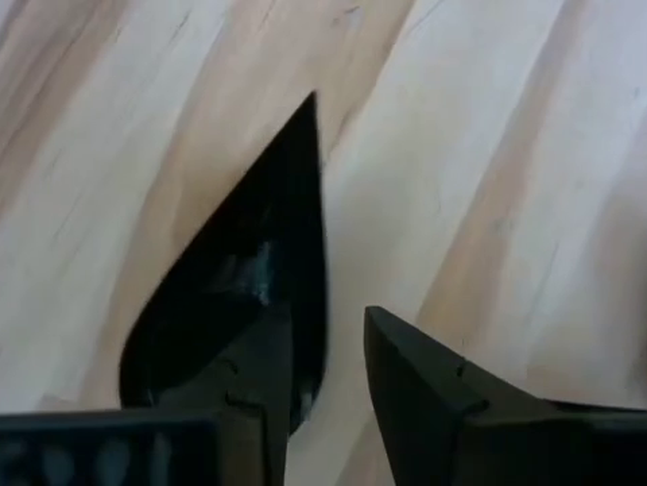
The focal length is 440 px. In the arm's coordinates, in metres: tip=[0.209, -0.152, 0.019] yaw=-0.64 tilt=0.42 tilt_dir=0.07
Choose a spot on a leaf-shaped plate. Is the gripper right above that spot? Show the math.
Leaf-shaped plate: pixel (243, 276)
Going straight down, the gripper lands at: (317, 314)
Error right in the picture ≈ -0.020 m
Error up in the picture ≈ 0.011 m
Picture right, in the arm's axes = (cos(yaw), sin(yaw)) = (cos(-0.64), sin(-0.64)) = (0.802, -0.597)
Picture up, in the arm's axes = (-sin(yaw), cos(yaw)) = (0.597, 0.802)
Move = error right × picture right + error up × picture up = -0.020 × (0.802, -0.597) + 0.011 × (0.597, 0.802) = (-0.009, 0.021) m
Target = tip + move = (0.209, -0.152) + (-0.009, 0.021) = (0.200, -0.131) m
Length of the move = √((-0.009)² + 0.021²) = 0.023 m
Lined up (within 0.02 m)? 0.023 ≥ 0.02, so no
